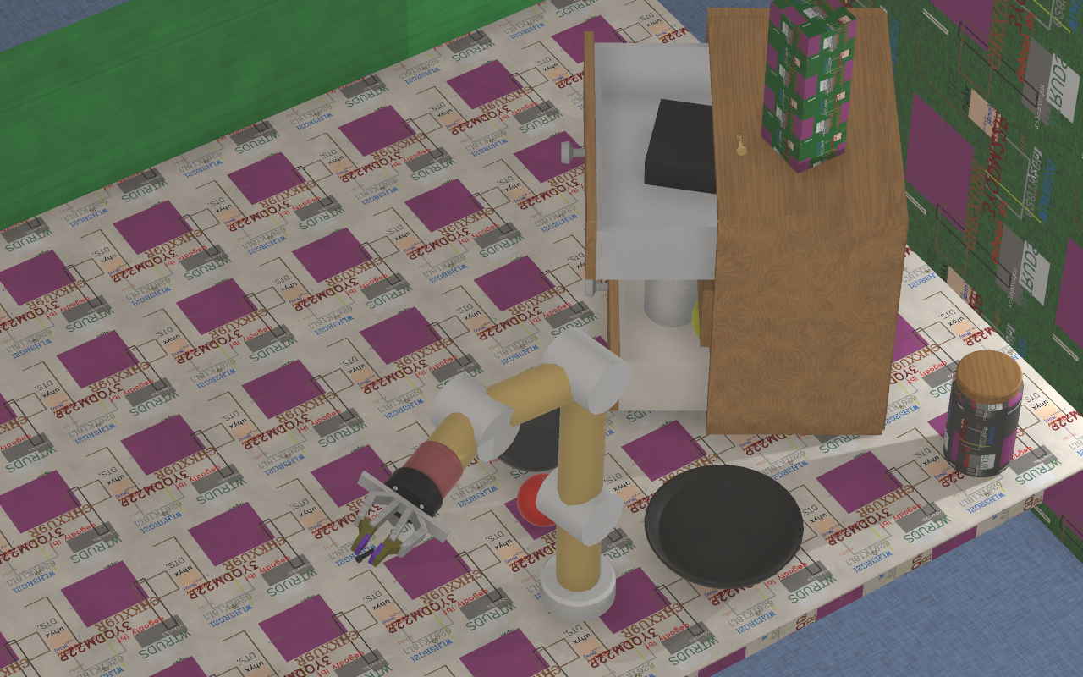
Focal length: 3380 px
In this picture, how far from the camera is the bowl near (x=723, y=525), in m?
4.01 m.
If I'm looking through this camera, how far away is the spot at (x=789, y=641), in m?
4.78 m.
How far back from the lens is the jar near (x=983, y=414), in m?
3.98 m.
